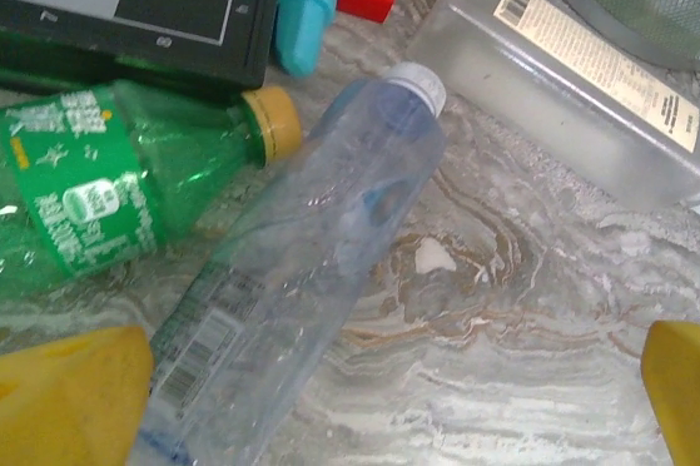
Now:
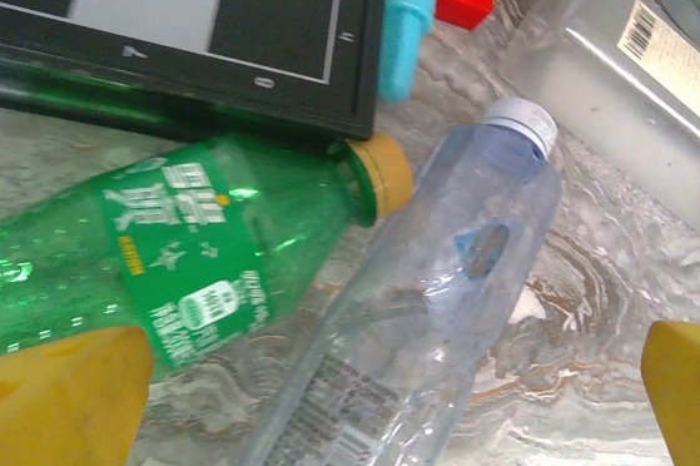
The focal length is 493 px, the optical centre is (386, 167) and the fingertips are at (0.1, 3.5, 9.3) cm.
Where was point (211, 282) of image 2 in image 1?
[92, 179]
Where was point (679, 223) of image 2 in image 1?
[594, 189]
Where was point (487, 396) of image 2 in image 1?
[396, 339]
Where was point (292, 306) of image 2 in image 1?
[180, 222]
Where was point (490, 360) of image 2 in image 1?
[398, 305]
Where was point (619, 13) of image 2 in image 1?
out of view
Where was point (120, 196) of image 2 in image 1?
[17, 112]
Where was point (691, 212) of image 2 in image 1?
[604, 178]
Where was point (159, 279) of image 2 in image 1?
[44, 173]
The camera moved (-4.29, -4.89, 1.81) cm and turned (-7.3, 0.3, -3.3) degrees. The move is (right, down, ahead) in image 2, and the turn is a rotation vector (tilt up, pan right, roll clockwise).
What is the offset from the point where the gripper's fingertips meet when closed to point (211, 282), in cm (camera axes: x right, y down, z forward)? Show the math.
In image 1: (92, 179)
Lens distortion: small
Without the rotation = (92, 179) rotated by (7.3, -0.3, 3.3) degrees = (88, 99)
Shift in y = 99 − 282 = -183 px
Pixels from centre = 99 − 167 = -68 px
Depth = (focal length × move down − pixels from centre × move ahead) / shift = (493 × (-4.89) − (-68) × 1.81) / (-183) = (-2410.77 − (-123.08)) / (-183) = -2287.69 / (-183) = 12.5 cm
Right of the camera = (x − centre x) × depth / focal length = (211 − 386) × 12.5 / 493 = -4.4 cm
Down from the camera = (y − centre y) × depth / focal length = (282 − 167) × 12.5 / 493 = 2.9 cm
Offset = (right, down, depth) − fingertips = (-4.4, 2.9, 12.5) − (0.1, 3.5, 9.3) = (-4.5, -0.6, 3.2) cm
If I closed now, would that point be between the fingertips? no
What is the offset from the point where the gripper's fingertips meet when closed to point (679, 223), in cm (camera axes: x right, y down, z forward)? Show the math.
In image 1: (594, 189)
Lens distortion: small
Without the rotation = (594, 189) rotated by (7.3, -0.3, 3.3) degrees = (591, 138)
Shift in x = 591 − 679 = -88 px
Pixels from centre = 591 − 386 = 205 px
Depth = (focal length × move right − pixels from centre × move ahead) / shift = (493 × (-4.29) − 205 × 1.81) / (-88) = (-2114.97 − 371.05) / (-88) = -2486.02 / (-88) = 28.3 cm
Right of the camera ≈ 17.0 cm
Down from the camera ≈ 3.3 cm
Offset = (right, down, depth) − fingertips = (17.0, 3.3, 28.3) − (0.1, 3.5, 9.3) = (16.9, -0.2, 19.0) cm
If I closed now, would that point be between the fingertips? no
